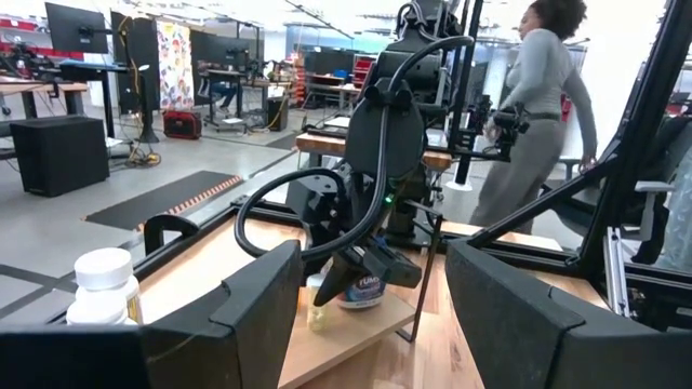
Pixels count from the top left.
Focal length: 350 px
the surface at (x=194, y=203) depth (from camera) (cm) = 289.7
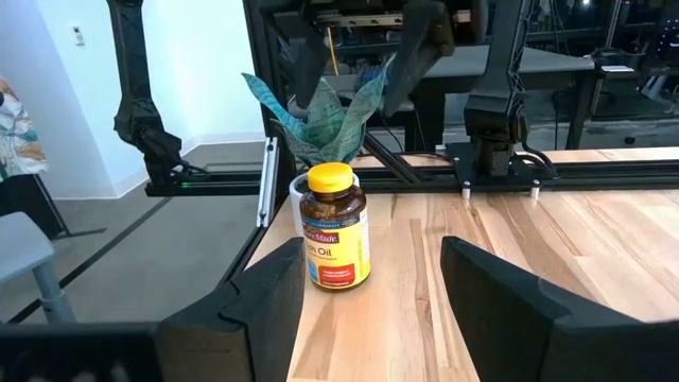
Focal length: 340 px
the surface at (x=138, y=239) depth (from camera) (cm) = 211.0
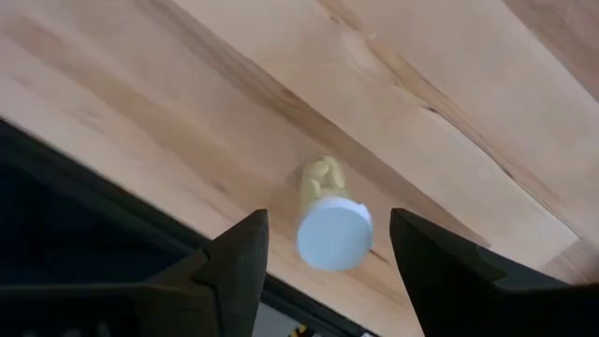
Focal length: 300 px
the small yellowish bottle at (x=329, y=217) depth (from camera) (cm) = 9.9
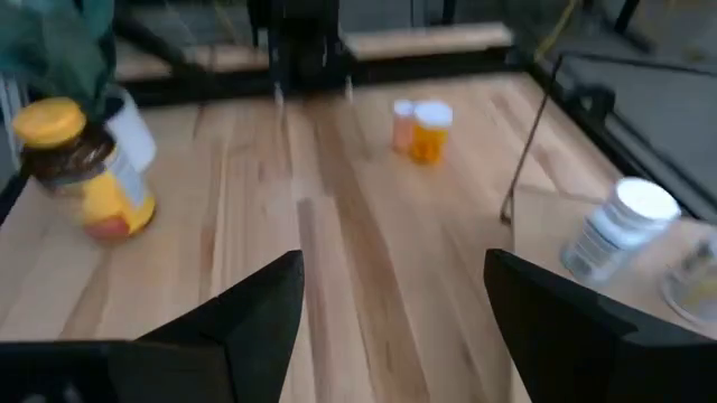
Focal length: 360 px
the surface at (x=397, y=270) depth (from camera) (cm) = 35.4
